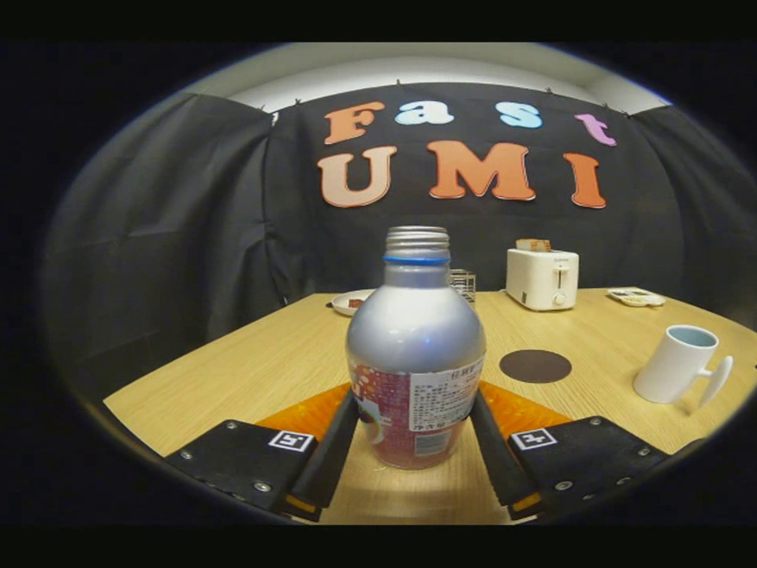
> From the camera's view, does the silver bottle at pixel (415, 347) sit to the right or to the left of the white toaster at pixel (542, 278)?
left
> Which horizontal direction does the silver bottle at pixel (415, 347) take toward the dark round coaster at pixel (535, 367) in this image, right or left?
right
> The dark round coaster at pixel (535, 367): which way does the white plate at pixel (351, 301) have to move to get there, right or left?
right
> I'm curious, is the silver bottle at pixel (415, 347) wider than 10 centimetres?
no
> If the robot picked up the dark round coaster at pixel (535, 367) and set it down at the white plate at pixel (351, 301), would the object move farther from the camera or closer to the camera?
farther
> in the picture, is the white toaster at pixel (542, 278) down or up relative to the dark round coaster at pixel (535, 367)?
up
